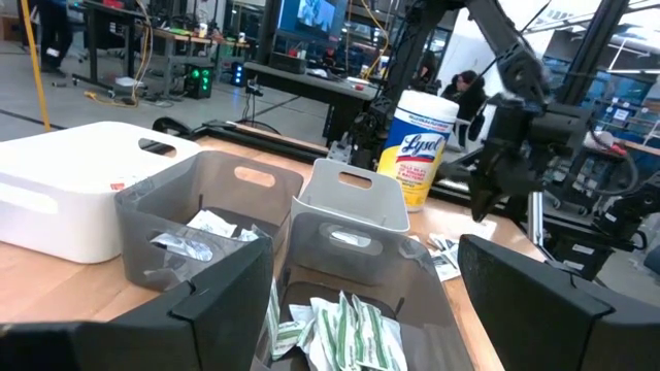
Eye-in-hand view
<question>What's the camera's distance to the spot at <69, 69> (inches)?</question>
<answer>155.2</answer>
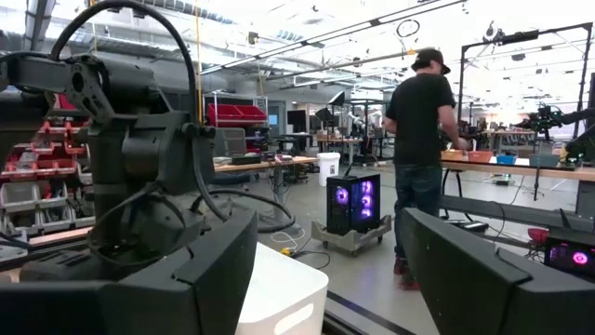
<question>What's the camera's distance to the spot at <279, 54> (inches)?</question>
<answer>190.4</answer>
